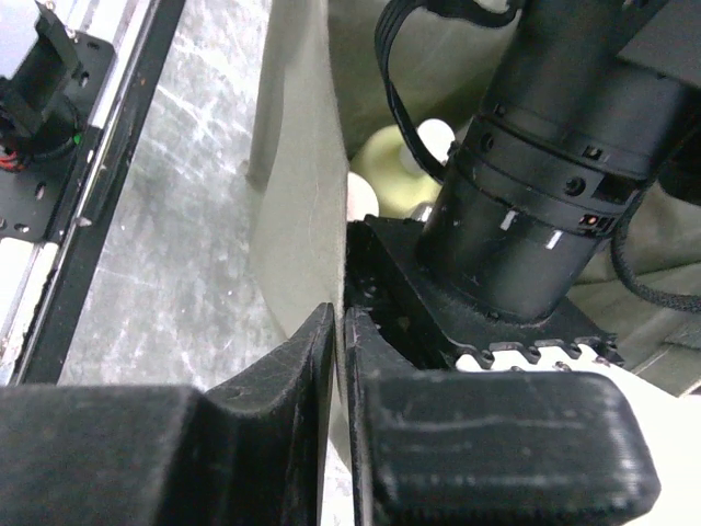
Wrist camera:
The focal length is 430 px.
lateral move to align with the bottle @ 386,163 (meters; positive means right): 0.024
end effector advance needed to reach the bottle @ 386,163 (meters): 0.194
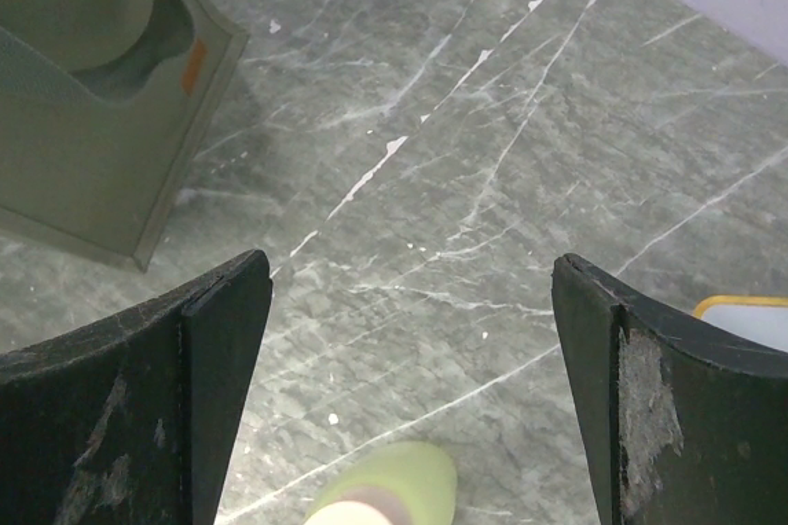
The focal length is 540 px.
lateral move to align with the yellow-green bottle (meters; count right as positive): -0.012
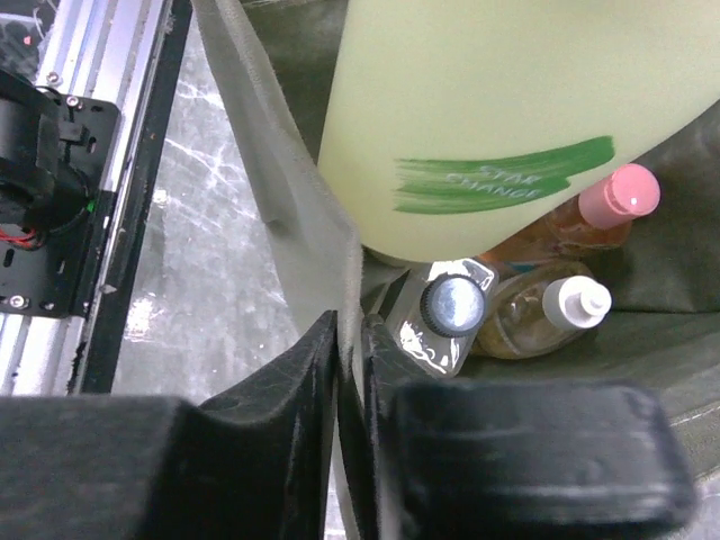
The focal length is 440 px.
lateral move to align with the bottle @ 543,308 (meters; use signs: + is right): 0.109
